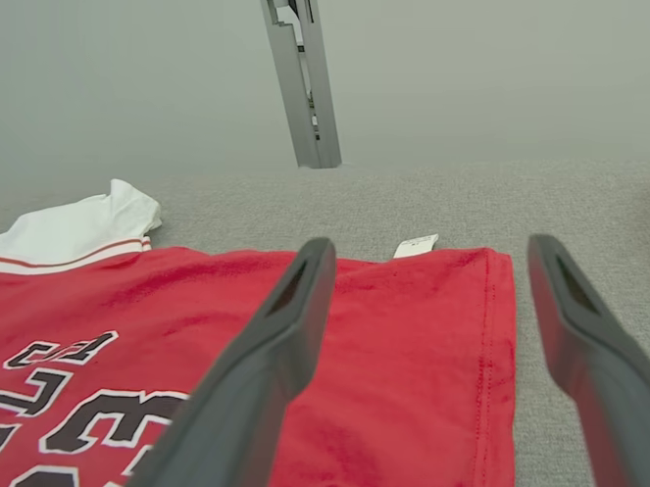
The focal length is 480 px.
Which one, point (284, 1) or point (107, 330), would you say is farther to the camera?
point (284, 1)

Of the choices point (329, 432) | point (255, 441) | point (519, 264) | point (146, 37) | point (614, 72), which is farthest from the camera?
point (146, 37)

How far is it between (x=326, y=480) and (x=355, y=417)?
30 millimetres

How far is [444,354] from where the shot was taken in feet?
0.828

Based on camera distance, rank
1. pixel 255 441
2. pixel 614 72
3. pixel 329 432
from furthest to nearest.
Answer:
pixel 614 72 > pixel 329 432 > pixel 255 441

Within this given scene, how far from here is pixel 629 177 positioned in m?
0.390

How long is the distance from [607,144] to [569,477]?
0.666 m

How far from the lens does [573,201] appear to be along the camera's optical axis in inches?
14.44

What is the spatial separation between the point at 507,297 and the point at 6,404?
27.4 centimetres

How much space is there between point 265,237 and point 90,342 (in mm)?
132

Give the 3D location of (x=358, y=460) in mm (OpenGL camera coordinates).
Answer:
(14, -89, -206)

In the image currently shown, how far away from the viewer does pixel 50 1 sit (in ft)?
2.569

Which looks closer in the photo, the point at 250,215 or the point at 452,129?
the point at 250,215

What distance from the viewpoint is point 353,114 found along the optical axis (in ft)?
2.555

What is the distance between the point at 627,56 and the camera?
0.632 meters

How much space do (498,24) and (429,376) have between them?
1.945 feet

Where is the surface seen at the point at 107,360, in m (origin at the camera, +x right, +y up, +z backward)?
(-0.116, -0.062, -0.288)

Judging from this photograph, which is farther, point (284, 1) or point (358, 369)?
point (284, 1)

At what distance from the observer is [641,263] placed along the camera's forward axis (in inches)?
11.37

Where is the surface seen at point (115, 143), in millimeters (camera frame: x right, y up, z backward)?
(-359, 174, -900)

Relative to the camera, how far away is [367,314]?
28.9 centimetres

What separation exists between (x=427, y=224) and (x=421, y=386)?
0.512 feet

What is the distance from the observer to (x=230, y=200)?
460mm
